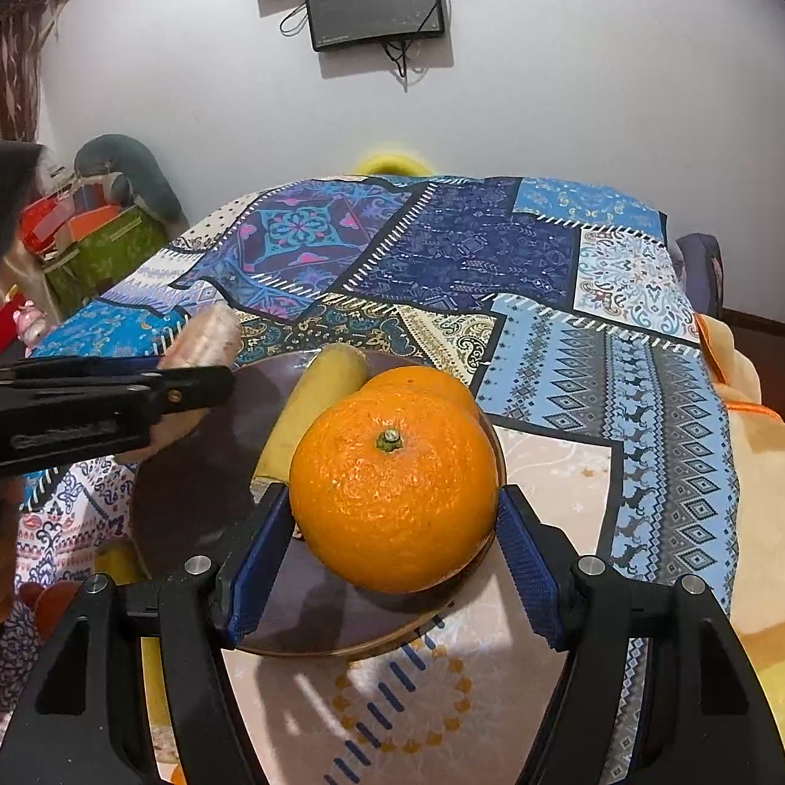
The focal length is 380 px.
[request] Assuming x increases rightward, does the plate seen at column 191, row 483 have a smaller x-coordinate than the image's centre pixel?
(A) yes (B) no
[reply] (A) yes
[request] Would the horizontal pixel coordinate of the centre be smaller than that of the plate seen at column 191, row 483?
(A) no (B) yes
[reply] (A) no
